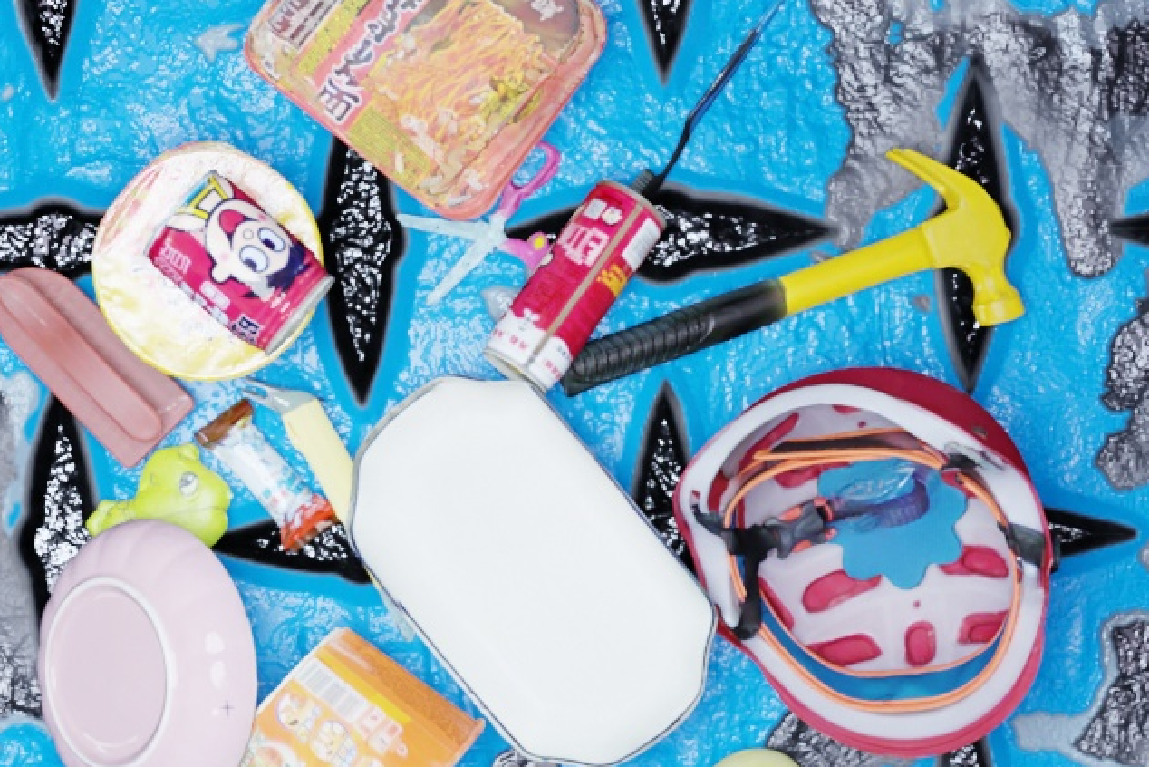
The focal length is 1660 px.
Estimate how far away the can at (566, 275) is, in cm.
104.9
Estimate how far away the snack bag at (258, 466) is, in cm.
109.1
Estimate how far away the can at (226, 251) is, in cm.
95.2
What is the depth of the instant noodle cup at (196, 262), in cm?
104.1
